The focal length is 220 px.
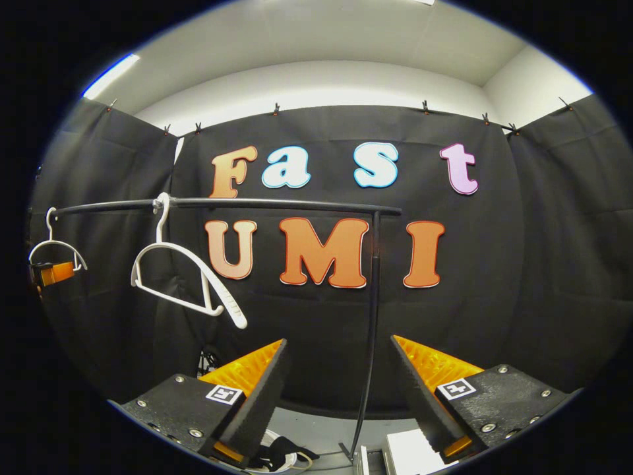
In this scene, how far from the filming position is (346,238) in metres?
0.879

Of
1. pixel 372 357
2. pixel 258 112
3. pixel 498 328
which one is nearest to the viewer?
pixel 372 357

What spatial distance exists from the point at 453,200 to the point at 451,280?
0.411 meters

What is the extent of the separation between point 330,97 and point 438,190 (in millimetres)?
831

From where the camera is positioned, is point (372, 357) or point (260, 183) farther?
point (260, 183)

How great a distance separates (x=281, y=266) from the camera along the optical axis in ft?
3.148

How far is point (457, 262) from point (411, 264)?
0.225 m

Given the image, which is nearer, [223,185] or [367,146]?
[367,146]

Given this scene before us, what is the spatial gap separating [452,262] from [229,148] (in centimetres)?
134.4

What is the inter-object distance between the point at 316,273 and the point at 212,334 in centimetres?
88.4

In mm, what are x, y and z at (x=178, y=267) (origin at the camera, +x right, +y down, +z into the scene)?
(-869, 203, 1098)

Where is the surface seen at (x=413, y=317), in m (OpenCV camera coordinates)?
(0.434, 0.415, 0.819)

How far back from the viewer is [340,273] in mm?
889

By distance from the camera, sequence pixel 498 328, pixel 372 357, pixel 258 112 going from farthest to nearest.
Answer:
pixel 258 112 → pixel 498 328 → pixel 372 357

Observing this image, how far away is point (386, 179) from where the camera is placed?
85.1cm

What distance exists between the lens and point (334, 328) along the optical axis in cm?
91.4

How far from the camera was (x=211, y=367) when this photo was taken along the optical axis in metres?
1.115

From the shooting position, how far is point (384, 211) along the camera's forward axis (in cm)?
41.6

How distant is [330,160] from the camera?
0.911m

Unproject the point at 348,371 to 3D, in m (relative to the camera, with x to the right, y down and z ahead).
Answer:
(0.155, 0.821, 0.909)

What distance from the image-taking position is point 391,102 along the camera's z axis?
2.803ft

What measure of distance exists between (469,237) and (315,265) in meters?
0.712
